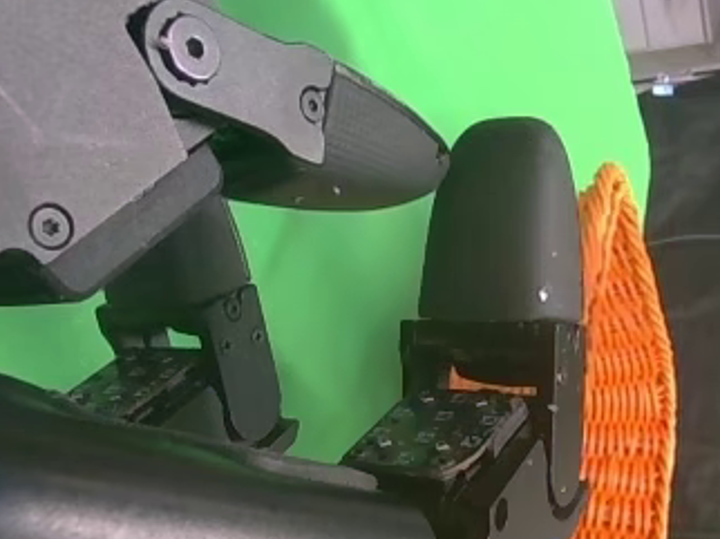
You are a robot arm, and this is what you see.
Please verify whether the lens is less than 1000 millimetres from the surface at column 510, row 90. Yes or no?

yes

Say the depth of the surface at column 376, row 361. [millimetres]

356 millimetres

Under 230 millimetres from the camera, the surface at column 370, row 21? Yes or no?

no

